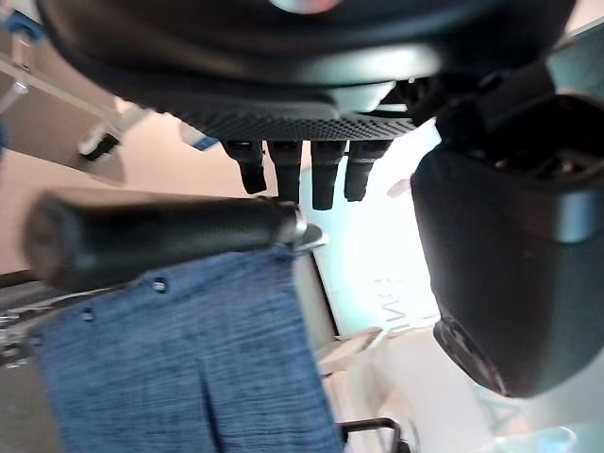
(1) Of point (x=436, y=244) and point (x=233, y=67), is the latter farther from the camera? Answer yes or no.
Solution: no
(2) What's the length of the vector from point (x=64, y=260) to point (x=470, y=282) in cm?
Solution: 9.6 cm or so.
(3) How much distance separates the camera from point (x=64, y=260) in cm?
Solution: I'd say 7.0 cm.
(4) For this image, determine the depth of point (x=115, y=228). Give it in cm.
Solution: About 7.4 cm.
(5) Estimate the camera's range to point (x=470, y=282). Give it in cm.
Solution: Roughly 6.5 cm from the viewpoint.
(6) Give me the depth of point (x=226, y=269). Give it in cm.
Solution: 23.9 cm or so.
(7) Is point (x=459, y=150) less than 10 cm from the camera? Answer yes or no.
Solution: yes
